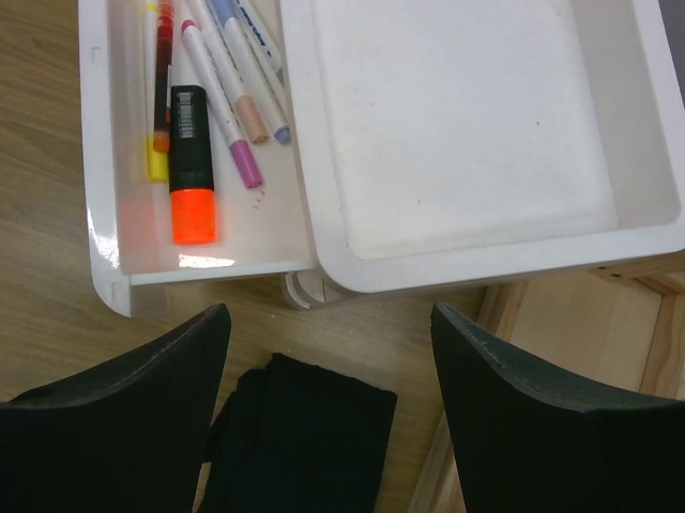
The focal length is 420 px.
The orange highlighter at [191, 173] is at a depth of 10.3 inches.
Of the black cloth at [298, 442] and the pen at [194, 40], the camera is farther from the black cloth.
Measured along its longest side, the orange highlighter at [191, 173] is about 4.2 inches.
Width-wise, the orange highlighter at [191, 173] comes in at 1.0 inches.
